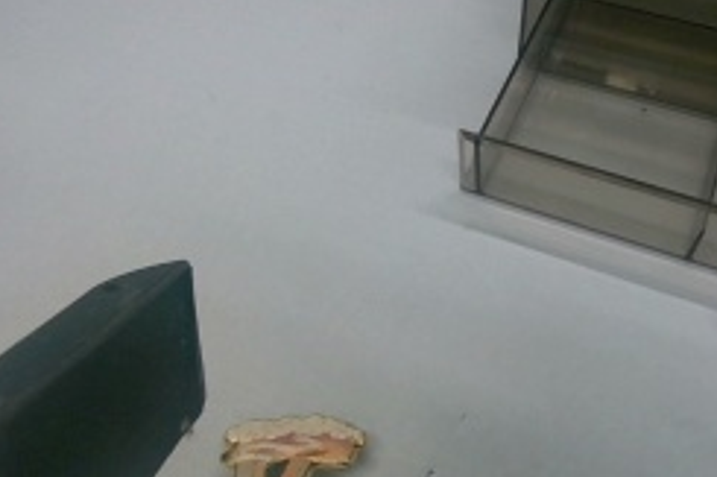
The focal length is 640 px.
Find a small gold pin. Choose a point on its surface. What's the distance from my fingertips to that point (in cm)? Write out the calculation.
Where the fingertips would meet: at (497, 279), depth ≈ 11.2 cm
Small gold pin: at (276, 449), depth ≈ 16.5 cm
Forward = object depth - fingertip depth = 16.5 - 11.2 = 5.3 cm
Right of the fingertips ≈ -5.3 cm
Down from the fingertips ≈ 4.7 cm
Distance = √(forward² + right² + down²) = √(5.3² + (-5.3)² + 4.7²) = 8.8 cm
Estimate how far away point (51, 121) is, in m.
0.250
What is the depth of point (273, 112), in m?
0.248
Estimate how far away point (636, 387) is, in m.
0.180
